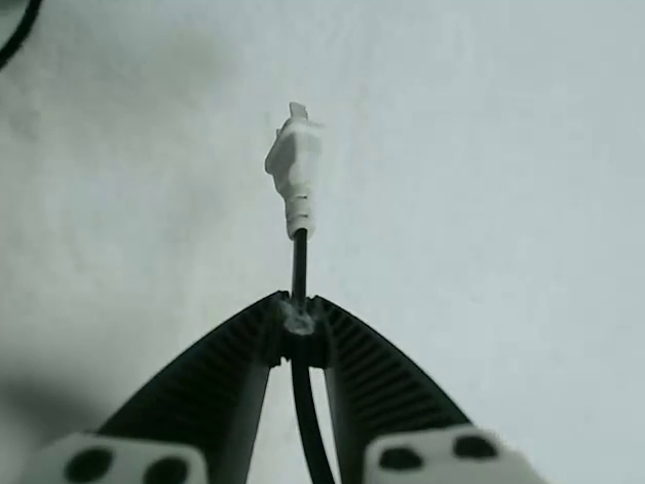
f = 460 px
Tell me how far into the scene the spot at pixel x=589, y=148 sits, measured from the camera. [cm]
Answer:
24.6 centimeters.
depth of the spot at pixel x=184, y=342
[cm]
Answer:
25.4 centimeters.
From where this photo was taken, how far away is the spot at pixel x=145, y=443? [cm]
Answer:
7.8 centimeters.
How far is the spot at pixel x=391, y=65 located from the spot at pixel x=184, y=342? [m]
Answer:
0.181 meters.
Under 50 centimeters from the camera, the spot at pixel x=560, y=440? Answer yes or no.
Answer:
Yes.
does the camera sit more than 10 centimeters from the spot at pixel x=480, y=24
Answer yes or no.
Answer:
Yes.
